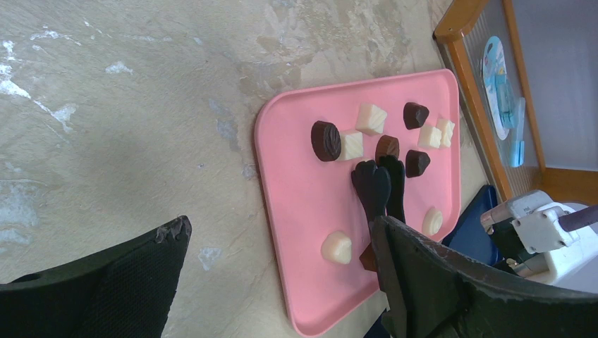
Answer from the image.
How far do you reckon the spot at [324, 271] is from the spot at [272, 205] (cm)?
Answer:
Approximately 9.8 cm
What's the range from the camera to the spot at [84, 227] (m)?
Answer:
Approximately 0.168 m
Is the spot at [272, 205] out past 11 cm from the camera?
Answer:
Yes
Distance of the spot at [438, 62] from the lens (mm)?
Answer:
Approximately 379 mm
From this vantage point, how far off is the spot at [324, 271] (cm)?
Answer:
Approximately 28.8 cm
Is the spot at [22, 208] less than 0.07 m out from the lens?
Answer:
No
